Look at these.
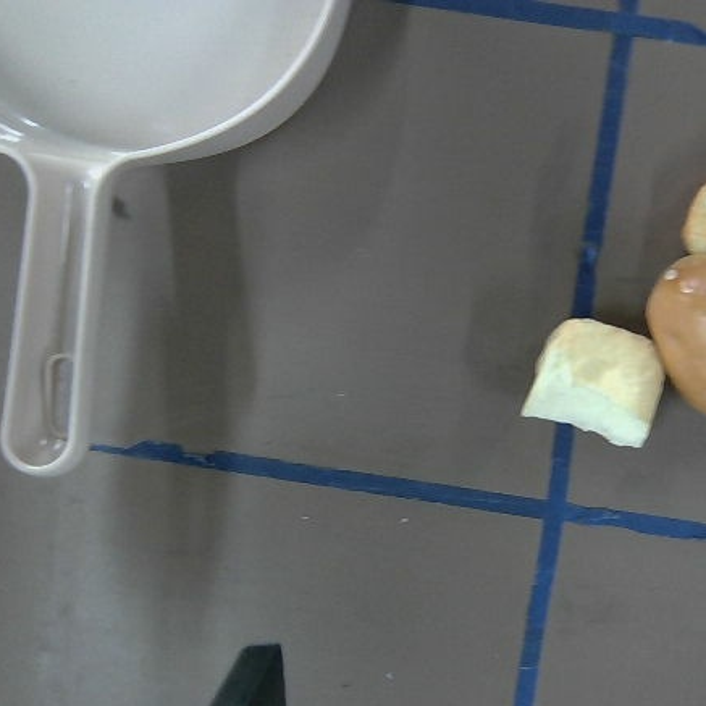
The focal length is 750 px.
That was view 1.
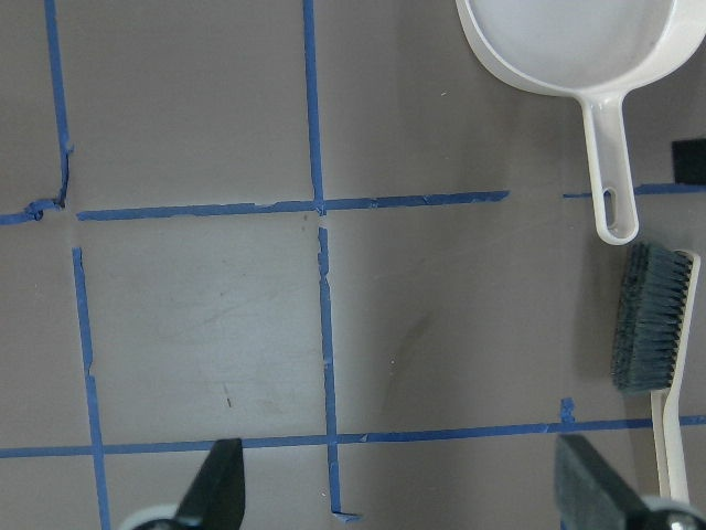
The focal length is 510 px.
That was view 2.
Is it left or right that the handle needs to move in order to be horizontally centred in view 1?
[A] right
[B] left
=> [A] right
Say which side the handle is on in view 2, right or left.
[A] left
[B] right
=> [B] right
